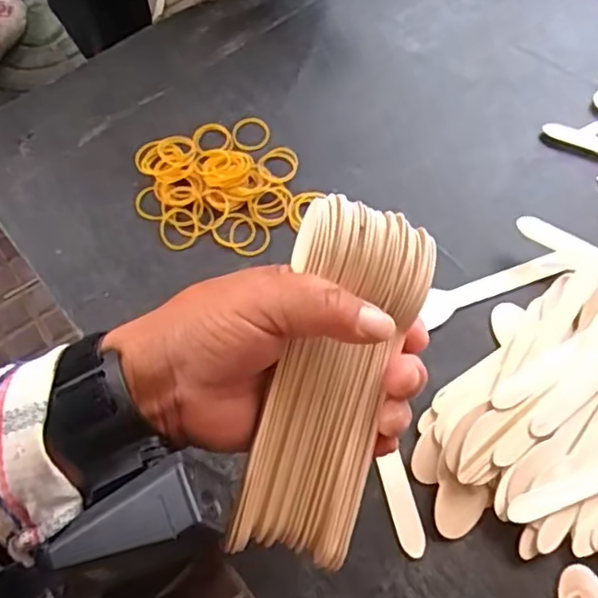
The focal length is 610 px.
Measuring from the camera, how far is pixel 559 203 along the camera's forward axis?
0.45 meters

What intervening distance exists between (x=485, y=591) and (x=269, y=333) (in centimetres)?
21.5

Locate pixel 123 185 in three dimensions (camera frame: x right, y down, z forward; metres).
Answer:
(-0.132, -0.085, 0.454)

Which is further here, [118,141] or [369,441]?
[118,141]

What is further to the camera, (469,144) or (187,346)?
(469,144)

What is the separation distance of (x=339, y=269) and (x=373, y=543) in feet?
0.61

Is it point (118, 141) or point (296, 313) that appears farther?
point (118, 141)

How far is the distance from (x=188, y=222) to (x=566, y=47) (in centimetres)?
34.9

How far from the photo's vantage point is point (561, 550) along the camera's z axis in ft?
1.14

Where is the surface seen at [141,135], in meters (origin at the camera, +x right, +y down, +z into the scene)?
(-0.123, -0.128, 0.470)

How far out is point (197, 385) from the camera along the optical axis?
0.25 m

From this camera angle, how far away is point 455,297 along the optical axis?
0.41 meters

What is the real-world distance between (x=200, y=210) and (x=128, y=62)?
160mm

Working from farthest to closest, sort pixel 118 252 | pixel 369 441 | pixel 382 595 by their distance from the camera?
pixel 118 252 > pixel 382 595 > pixel 369 441

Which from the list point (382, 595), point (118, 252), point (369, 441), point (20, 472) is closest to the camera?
point (20, 472)

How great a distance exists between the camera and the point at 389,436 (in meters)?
0.27

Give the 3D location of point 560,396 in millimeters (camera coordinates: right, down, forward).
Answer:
(157, 58, 366)

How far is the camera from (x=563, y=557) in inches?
13.66

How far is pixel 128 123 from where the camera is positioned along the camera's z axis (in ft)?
1.56

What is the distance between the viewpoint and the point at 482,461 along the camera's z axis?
0.35 meters

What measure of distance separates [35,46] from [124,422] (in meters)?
1.03

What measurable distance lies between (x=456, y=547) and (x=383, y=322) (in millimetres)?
178

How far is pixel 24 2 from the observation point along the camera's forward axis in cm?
109.2
